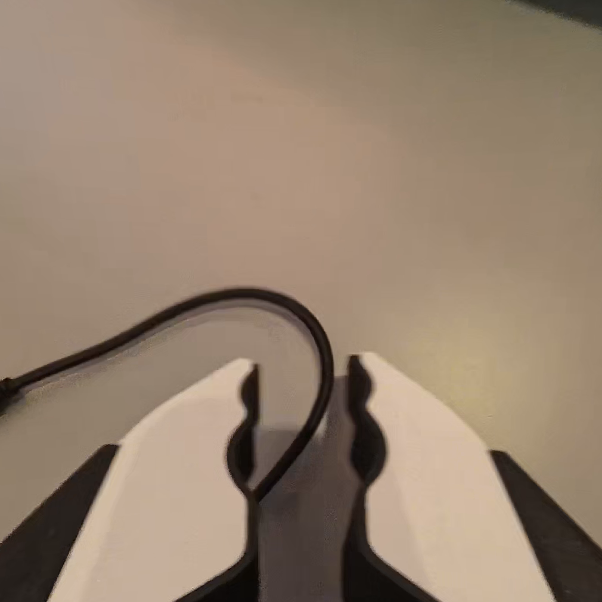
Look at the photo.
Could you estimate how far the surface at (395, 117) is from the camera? 7.8 inches
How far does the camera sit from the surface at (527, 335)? 6.6 inches
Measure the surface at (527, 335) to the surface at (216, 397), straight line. 4.6 inches
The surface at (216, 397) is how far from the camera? 4.2 inches
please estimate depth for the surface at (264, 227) 7.6 inches
